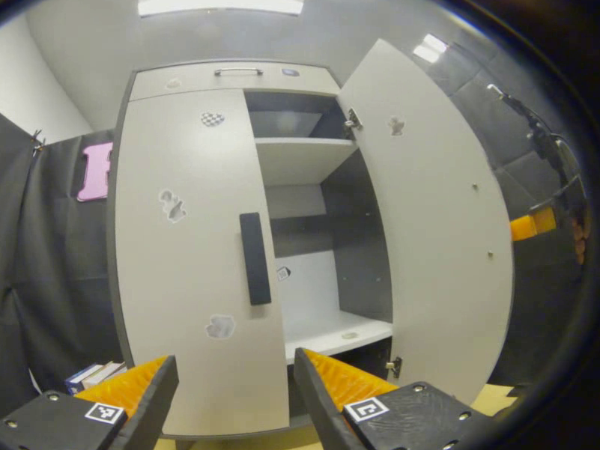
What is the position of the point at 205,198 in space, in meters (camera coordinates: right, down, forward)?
(-0.151, -0.052, 0.364)

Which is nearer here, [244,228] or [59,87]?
[244,228]

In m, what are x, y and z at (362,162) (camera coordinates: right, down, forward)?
(0.157, -0.166, 0.547)

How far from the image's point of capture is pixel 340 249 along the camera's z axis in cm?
72.1

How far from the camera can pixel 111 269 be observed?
290 mm

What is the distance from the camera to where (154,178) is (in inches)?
13.68

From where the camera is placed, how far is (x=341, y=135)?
59.2 cm

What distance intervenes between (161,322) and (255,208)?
260mm

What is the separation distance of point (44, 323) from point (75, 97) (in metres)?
2.338

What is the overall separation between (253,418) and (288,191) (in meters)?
0.697

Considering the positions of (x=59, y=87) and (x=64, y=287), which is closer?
(x=64, y=287)

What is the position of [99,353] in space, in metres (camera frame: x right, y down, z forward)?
(-0.728, 0.576, 0.547)

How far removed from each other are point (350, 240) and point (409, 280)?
256 millimetres

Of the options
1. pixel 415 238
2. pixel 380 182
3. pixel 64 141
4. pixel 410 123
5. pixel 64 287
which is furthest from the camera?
pixel 64 141

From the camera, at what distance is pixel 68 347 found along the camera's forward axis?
484mm

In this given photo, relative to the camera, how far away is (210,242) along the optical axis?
0.349m

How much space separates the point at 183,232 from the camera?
340 mm

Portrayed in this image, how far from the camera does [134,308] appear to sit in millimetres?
286

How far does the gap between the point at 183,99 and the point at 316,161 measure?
0.366 m

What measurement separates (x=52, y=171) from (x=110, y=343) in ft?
3.084

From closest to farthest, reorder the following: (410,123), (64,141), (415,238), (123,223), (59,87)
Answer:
(123,223), (410,123), (415,238), (64,141), (59,87)

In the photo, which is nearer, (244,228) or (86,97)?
(244,228)

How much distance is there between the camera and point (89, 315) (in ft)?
1.875
